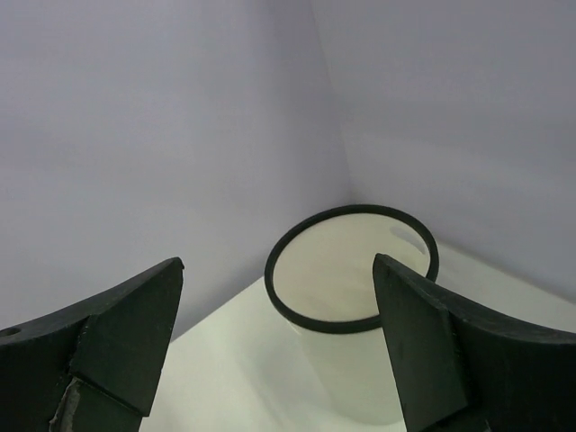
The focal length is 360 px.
Input: Of the two, the surface at (167, 107) and the surface at (316, 54), which one is farther back?
Output: surface at (316, 54)
Input: Of the two, the surface at (336, 356) and the surface at (516, 165), which one is farther back?
Output: surface at (516, 165)
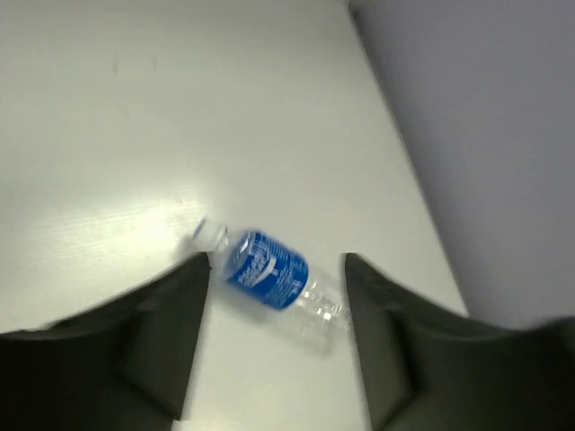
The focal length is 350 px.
Input: Of the two, the surface at (398, 216) and the surface at (163, 85), which one is farther back?
Output: surface at (398, 216)
Input: Of the two, the surface at (418, 203) and the surface at (305, 135), which one is farther back?
Output: surface at (418, 203)
